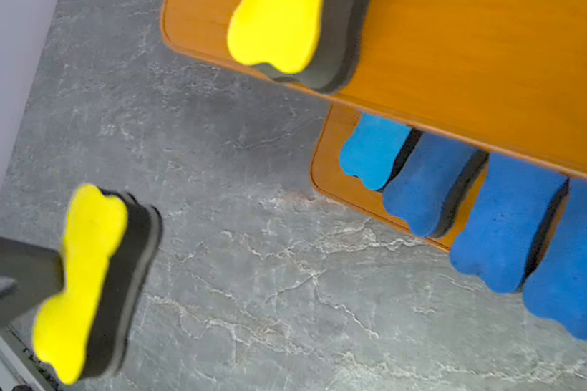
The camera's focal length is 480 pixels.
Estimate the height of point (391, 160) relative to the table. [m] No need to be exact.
0.03 m

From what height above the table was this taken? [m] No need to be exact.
0.27 m

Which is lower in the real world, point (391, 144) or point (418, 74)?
point (391, 144)

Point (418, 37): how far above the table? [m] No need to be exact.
0.14 m

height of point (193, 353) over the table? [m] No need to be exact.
0.00 m

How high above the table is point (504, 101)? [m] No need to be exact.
0.14 m

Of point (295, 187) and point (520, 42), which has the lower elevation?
point (295, 187)

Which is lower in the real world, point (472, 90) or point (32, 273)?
point (472, 90)

